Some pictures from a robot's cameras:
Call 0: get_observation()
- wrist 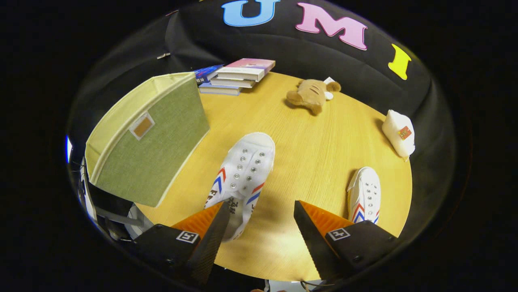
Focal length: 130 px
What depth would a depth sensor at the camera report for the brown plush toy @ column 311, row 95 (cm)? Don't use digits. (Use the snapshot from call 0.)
thirty-five centimetres
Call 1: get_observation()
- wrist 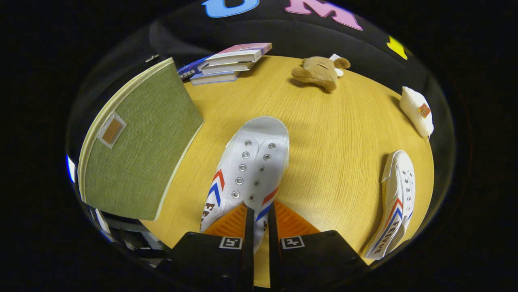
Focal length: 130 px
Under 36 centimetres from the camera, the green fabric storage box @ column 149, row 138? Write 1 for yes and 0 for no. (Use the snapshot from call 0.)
1
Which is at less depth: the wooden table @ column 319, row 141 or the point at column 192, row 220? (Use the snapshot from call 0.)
the point at column 192, row 220
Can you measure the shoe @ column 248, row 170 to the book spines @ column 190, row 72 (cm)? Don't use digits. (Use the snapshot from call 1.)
forty-six centimetres
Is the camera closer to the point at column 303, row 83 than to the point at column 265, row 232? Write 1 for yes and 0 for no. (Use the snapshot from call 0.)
0
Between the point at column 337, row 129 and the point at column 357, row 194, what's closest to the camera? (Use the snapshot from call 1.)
the point at column 357, row 194
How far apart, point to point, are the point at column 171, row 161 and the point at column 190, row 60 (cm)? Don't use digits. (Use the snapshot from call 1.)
ninety-five centimetres
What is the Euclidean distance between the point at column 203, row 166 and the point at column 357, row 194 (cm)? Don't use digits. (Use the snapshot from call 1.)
twenty-five centimetres
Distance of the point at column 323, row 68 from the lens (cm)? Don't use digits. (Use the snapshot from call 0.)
forty-nine centimetres
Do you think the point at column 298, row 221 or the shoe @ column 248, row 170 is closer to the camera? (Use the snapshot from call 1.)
the point at column 298, row 221
